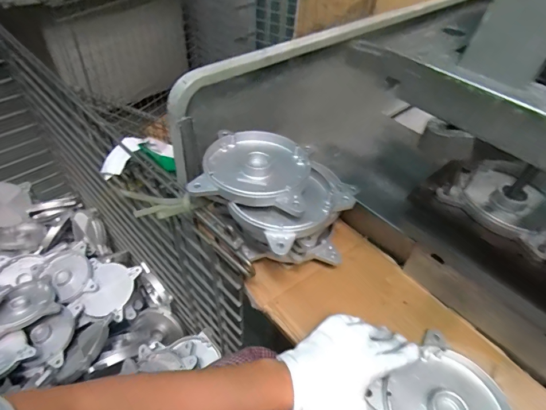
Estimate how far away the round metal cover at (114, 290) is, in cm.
90.3
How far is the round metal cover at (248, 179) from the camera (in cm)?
48.0
